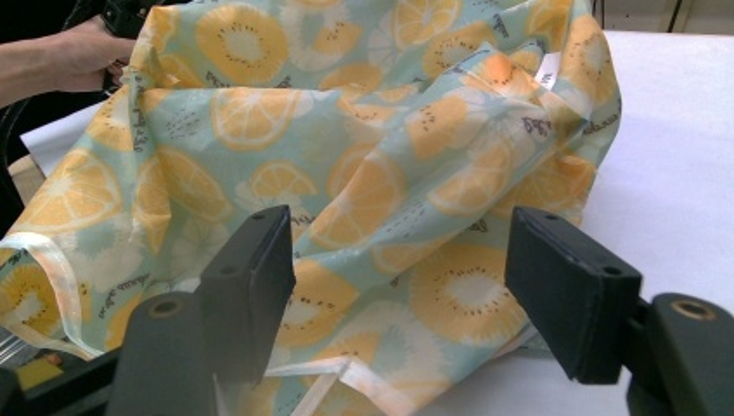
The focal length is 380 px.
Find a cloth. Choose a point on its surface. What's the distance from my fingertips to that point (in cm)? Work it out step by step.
Where the fingertips would meet: pixel (396, 229), depth ≈ 11.2 cm
Cloth: pixel (364, 156), depth ≈ 14.9 cm
Ahead = object depth - fingertip depth = 14.9 - 11.2 = 3.7 cm
Right of the fingertips ≈ -1.0 cm
Down from the fingertips ≈ -2.6 cm
Total distance = √(ahead² + right² + down²) = √(3.7² + (-1.0)² + (-2.6)²) = 4.6 cm
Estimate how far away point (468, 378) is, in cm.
16.6
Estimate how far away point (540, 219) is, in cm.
9.0
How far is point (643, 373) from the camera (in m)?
0.065
